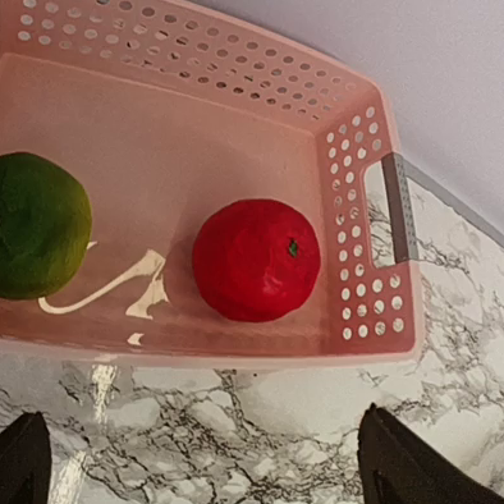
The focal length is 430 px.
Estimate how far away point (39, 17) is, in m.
0.248
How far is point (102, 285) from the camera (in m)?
0.255
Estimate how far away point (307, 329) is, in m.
0.306
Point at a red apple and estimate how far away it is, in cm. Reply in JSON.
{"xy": [256, 256], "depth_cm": 22.9}
